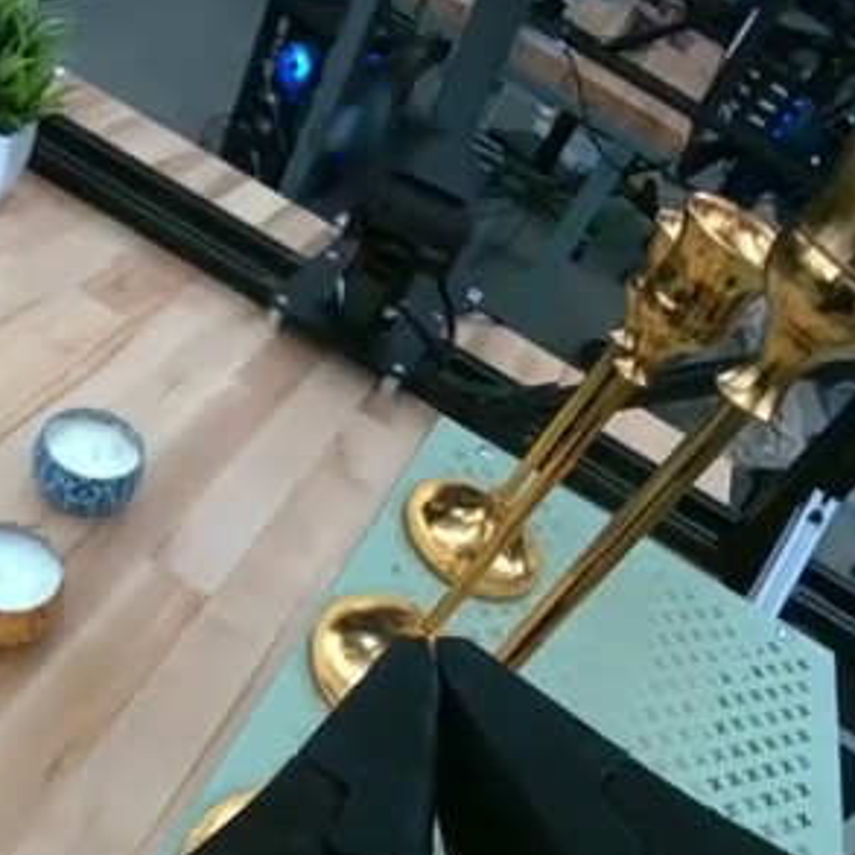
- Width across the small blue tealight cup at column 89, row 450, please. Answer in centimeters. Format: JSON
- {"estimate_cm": 6.5}
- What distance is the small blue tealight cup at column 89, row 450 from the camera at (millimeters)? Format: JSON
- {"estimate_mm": 573}
